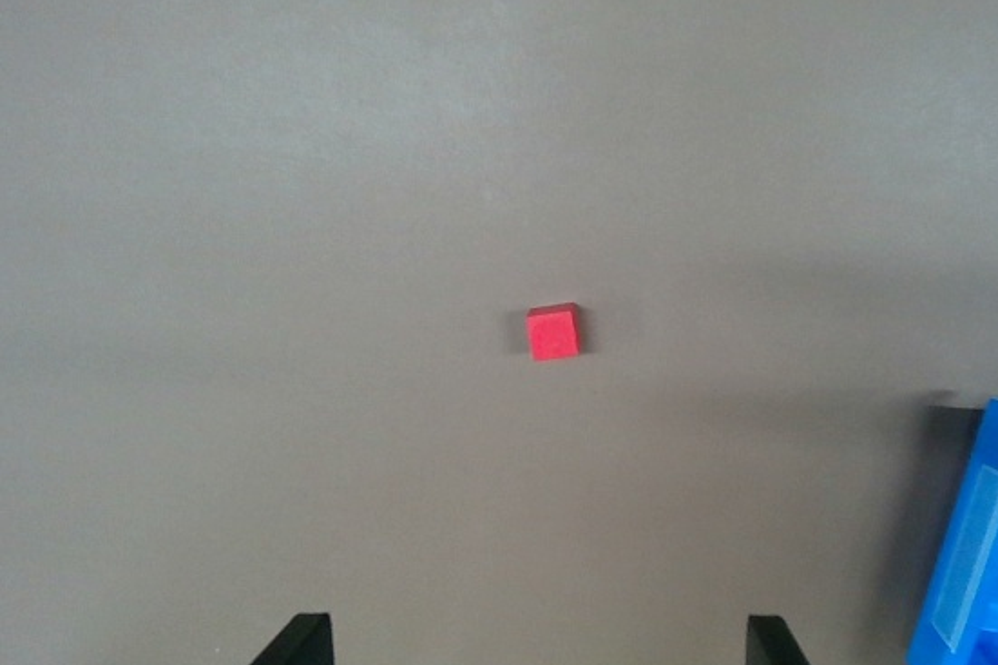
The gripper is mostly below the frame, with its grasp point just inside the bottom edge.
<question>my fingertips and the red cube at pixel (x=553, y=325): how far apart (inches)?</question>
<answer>15.1 in.</answer>
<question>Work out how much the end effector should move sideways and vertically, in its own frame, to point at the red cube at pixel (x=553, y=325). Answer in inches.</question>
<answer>Left by 0.6 in / up by 3.3 in.</answer>
